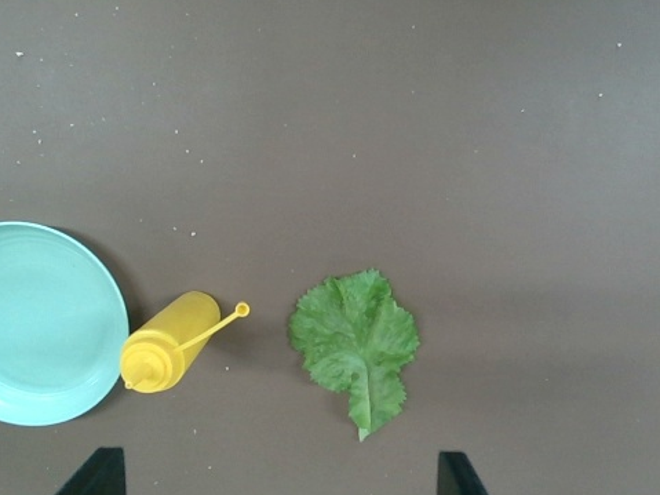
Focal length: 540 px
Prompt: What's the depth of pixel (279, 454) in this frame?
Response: 53.8 centimeters

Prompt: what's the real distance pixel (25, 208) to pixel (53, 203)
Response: 2.7 centimeters

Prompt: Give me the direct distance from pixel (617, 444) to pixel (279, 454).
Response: 35.0 centimeters

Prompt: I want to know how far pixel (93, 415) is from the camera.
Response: 52.9 centimeters

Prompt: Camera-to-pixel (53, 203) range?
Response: 50.0 centimeters

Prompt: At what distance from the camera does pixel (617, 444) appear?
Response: 54.2 centimeters

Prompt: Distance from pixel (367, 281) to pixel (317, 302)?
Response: 5.2 centimeters

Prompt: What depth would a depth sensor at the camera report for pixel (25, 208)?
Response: 50.1 centimeters

